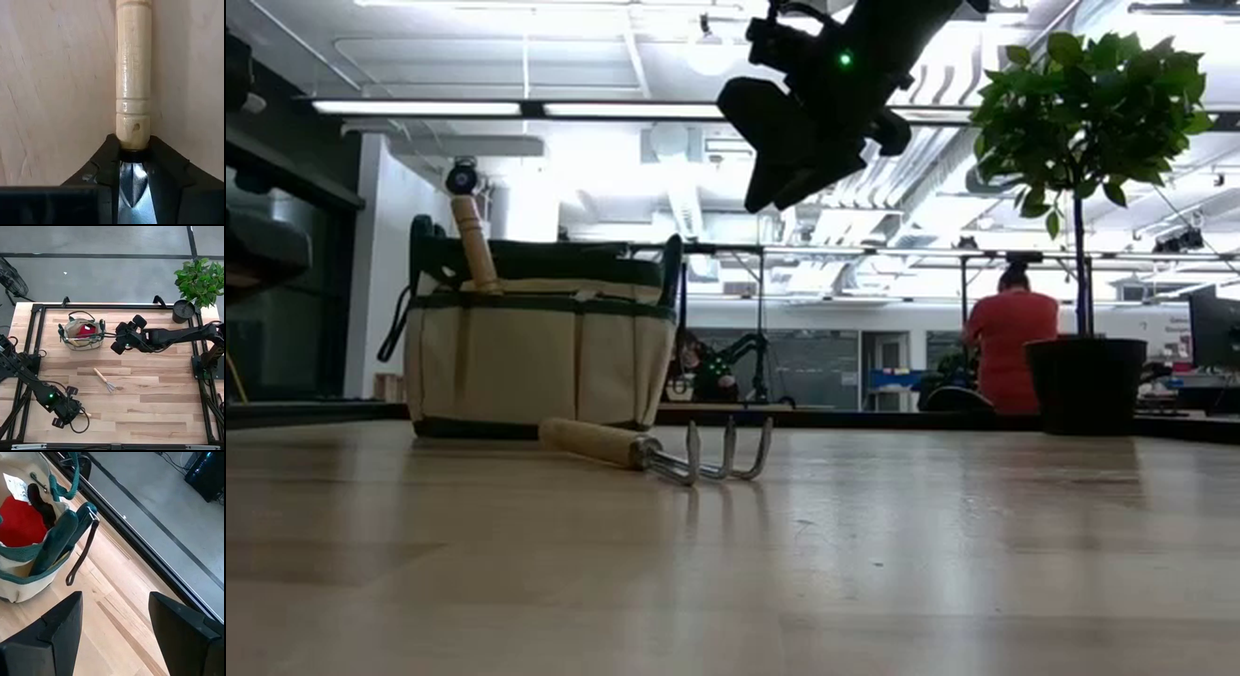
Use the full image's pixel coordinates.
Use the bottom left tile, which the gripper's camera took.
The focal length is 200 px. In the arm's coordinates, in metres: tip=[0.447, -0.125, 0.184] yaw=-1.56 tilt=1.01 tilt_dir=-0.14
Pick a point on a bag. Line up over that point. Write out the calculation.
Bag: at (22, 576)
Where the gripper would land: (72, 664)
Error right in the image ≈ -0.069 m
Error up in the image ≈ 0.060 m
Image right, in the arm's axes = (cos(yaw), sin(yaw)) = (cos(-1.56), sin(-1.56)) = (0.011, -1.000)
Image up, in the arm's axes = (-sin(yaw), cos(yaw)) = (1.000, 0.011)
Move = error right * image right + error up * image up = -0.069 * (0.011, -1.000) + 0.060 * (1.000, 0.011) = (0.059, 0.070) m
New position = tip + move = (0.447, -0.125) + (0.059, 0.070) = (0.506, -0.055) m
Length of the move = sqrt(0.059^2 + 0.070^2) = 0.092 m
Lined up before the move (within 0.02 m)? 0.092 >= 0.02, so no
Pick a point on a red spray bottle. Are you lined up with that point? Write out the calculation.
Red spray bottle: at (15, 523)
Where the gripper would land: (72, 664)
Error right in the image ≈ -0.094 m
Error up in the image ≈ 0.133 m
Image right, in the arm's axes = (cos(yaw), sin(yaw)) = (cos(-1.56), sin(-1.56)) = (0.011, -1.000)
Image up, in the arm's axes = (-sin(yaw), cos(yaw)) = (1.000, 0.011)
Move = error right * image right + error up * image up = -0.094 * (0.011, -1.000) + 0.133 * (1.000, 0.011) = (0.132, 0.095) m
New position = tip + move = (0.447, -0.125) + (0.132, 0.095) = (0.579, -0.030) m
Length of the move = sqrt(0.132^2 + 0.095^2) = 0.163 m
Lined up (within 0.02 m)? 0.163 >= 0.02, so no
